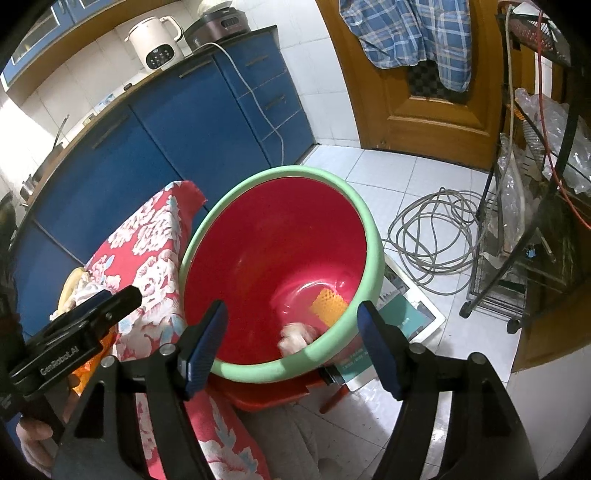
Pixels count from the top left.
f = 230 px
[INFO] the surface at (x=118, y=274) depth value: 293 mm
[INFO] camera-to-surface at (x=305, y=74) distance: 919 mm
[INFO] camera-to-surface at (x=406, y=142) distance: 937 mm
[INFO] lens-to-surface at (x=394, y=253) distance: 744 mm
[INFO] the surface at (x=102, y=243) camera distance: 549 mm
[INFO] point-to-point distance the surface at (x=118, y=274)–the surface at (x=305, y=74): 1164 mm
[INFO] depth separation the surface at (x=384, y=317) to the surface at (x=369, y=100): 480 mm
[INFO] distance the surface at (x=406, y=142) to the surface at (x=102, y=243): 1343 mm
